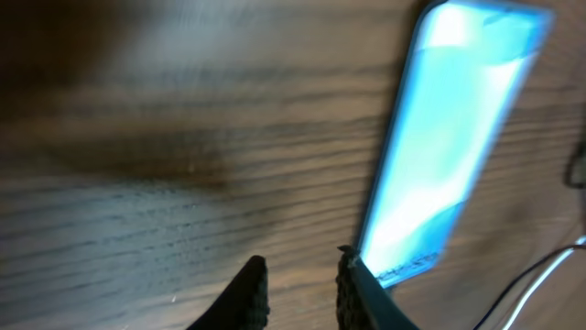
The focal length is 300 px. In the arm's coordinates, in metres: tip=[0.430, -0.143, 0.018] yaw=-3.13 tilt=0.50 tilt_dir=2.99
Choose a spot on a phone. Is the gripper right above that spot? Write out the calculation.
Phone: pixel (479, 38)
Spot straight below the gripper: (258, 220)
Gap right in the image ≈ 0.090 m
Gap up in the image ≈ 0.063 m
Image right, in the arm's axes = (cos(yaw), sin(yaw)) = (cos(-3.13), sin(-3.13)) = (-1.000, -0.012)
Image up, in the arm's axes = (-sin(yaw), cos(yaw)) = (0.012, -1.000)
Move = gap right · image right + gap up · image up = 0.090 · (-1.000, -0.012) + 0.063 · (0.012, -1.000) = (-0.089, -0.064) m
Target = tip + move = (0.430, -0.143) + (-0.089, -0.064) = (0.341, -0.207) m
Distance to move = √((-0.089)² + (-0.064)²) = 0.110 m
Lined up (within 0.02 m)? 0.110 ≥ 0.02, so no
